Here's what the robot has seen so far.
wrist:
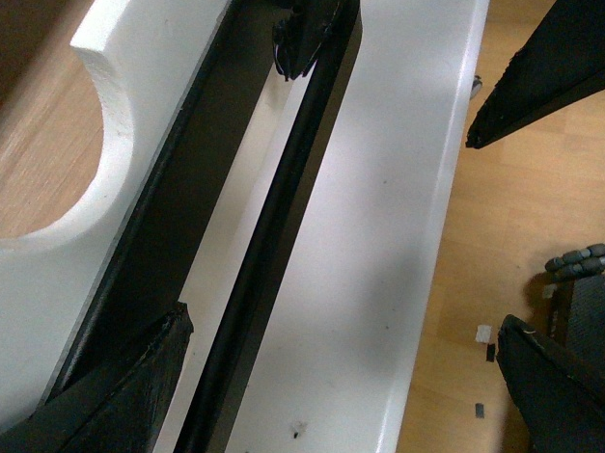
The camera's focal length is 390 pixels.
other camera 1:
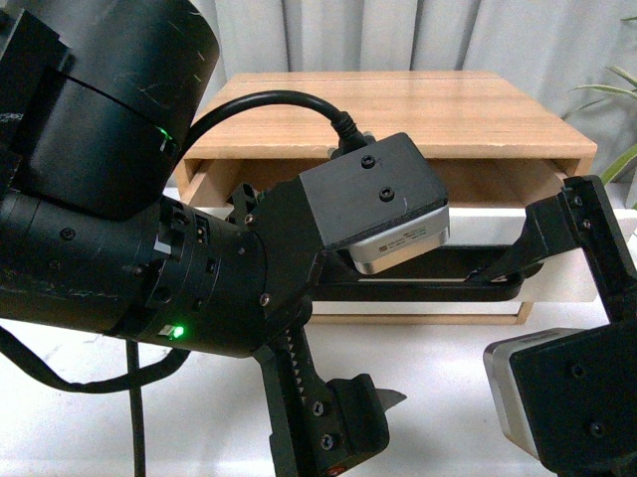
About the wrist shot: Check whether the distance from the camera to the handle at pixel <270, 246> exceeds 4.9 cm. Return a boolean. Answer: True
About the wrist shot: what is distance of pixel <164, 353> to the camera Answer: It's roughly 8.6 cm from the lens.
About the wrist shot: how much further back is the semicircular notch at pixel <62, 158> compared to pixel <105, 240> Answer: Just about 10.9 cm.
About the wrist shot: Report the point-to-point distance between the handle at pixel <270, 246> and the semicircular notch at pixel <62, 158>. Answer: Roughly 14.9 cm in a straight line.
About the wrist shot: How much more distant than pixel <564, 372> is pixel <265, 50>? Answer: 4.0 cm.
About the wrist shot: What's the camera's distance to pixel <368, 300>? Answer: The camera is 24.4 cm from pixel <368, 300>.
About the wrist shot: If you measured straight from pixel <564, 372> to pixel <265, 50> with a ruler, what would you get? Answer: It's about 11.2 cm.
